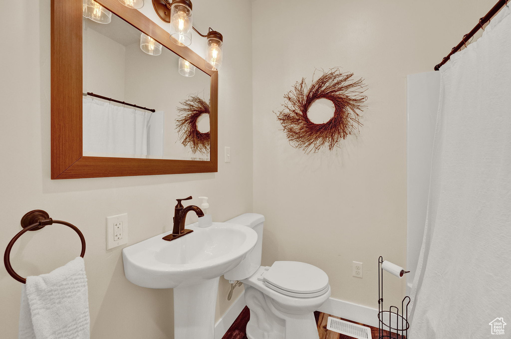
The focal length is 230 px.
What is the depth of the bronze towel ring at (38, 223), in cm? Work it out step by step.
Opposite edges: (5, 268), (82, 233)
Actual size ≈ 23.9 cm
Size in the image = √((82 - 5)² + (268 - 233)²) = 85 px
Depth = focal length × actual size / size in the image = 230 × 23.9 / 85 = 64.7 cm
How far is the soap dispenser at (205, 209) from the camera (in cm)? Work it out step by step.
Opposite edges: (204, 196), (204, 227)
Actual size ≈ 16.6 cm
Size in the image = 227 - 196 = 31 px
Depth = focal length × actual size / size in the image = 230 × 16.6 / 31 = 123.2 cm
